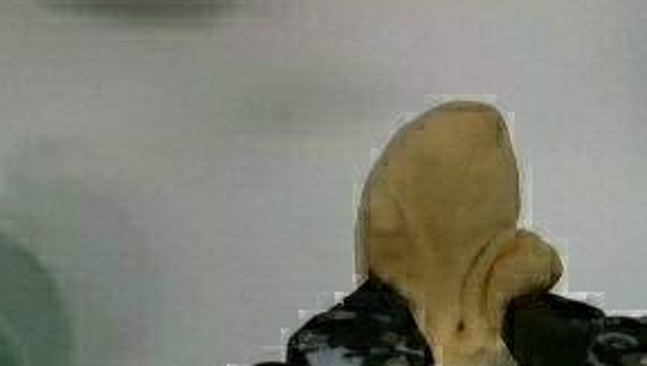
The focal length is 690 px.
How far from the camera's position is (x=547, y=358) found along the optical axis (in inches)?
5.61

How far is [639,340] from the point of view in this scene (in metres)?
0.125

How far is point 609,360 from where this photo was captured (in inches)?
4.78

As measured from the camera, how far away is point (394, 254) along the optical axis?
0.537ft

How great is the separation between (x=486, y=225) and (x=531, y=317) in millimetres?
27

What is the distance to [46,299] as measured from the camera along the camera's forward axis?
37.1 centimetres

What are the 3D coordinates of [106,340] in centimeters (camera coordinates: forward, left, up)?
(37.8, 11.8, -8.5)

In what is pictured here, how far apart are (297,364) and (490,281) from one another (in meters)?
0.064

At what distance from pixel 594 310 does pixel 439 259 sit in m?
0.036

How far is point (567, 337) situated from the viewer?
136mm

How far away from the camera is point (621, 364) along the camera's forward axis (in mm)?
118

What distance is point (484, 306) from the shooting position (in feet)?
0.531

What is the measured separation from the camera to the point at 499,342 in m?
0.160

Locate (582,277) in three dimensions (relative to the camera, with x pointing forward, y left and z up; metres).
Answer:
(0.374, -0.139, -0.051)

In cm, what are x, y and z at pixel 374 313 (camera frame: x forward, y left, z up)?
(13.8, -1.0, -2.6)
